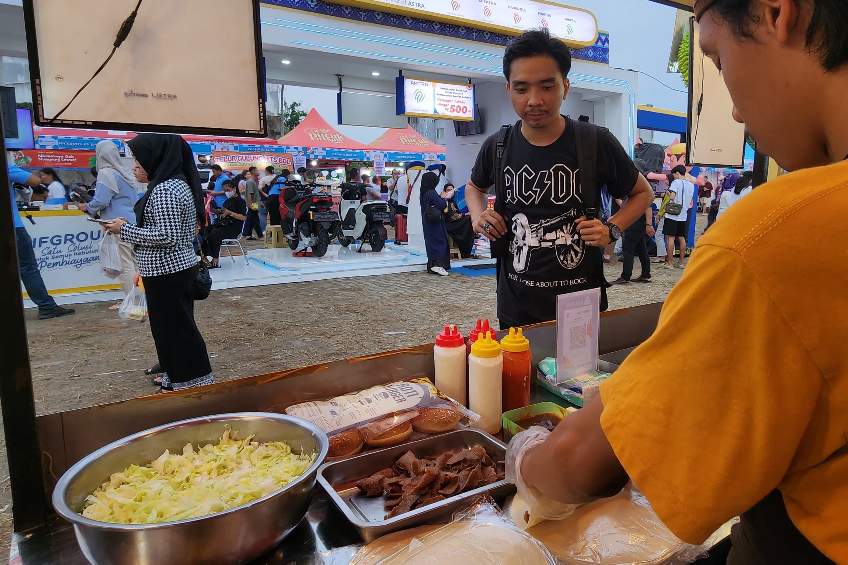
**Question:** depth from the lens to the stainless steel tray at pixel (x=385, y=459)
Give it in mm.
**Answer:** about 1131 mm

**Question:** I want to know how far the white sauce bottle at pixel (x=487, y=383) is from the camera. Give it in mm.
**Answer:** about 1274 mm

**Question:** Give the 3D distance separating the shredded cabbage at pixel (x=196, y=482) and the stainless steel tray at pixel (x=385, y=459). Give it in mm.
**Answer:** about 296 mm

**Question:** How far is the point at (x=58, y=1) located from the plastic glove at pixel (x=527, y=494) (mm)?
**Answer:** about 1035 mm

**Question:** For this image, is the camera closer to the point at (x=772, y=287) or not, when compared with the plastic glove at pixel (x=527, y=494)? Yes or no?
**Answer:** yes

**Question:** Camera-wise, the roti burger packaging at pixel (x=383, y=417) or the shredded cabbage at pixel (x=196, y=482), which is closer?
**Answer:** the shredded cabbage

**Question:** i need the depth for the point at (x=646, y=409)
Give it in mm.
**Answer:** about 626 mm

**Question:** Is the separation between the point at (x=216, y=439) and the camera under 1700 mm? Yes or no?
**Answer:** yes

